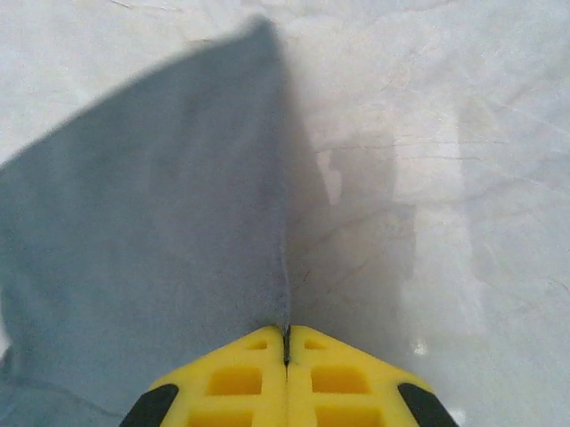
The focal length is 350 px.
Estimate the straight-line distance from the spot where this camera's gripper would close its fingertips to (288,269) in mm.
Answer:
77

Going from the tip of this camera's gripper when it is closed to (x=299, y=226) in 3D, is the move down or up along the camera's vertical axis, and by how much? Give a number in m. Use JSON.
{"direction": "up", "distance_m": 0.030}

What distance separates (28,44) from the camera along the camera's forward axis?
0.593ft

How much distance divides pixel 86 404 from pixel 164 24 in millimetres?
219

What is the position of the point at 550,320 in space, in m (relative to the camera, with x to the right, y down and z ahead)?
(0.115, 0.045, 0.148)

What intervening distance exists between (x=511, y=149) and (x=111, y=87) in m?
0.186

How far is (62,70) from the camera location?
179mm

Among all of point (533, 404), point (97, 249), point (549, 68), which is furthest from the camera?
point (97, 249)

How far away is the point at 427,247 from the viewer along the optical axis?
15.4cm

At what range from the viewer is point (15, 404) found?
0.727 feet

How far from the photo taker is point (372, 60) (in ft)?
0.483

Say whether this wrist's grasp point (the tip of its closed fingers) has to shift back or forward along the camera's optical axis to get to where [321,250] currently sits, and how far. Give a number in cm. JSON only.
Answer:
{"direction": "forward", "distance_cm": 7.1}

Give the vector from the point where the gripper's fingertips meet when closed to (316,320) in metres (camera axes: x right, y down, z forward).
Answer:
(0.016, 0.017, 0.077)

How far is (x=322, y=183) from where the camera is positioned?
0.159 m

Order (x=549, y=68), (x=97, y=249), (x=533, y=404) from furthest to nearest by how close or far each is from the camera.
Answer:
(x=97, y=249), (x=533, y=404), (x=549, y=68)

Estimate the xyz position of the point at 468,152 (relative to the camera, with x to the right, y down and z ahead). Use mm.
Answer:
(78, -26, 145)

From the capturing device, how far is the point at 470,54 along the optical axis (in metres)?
0.139

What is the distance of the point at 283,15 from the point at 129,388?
212 mm

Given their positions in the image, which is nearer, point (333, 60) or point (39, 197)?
point (333, 60)

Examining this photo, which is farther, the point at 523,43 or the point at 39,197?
the point at 39,197

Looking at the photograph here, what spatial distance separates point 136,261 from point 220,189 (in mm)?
63

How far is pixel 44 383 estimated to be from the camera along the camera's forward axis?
214 mm

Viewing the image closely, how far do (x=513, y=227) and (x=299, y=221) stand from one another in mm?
91

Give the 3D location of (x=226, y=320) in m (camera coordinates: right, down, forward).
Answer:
(-0.027, 0.053, 0.176)

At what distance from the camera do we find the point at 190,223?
17.3cm

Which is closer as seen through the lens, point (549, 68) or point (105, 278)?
point (549, 68)
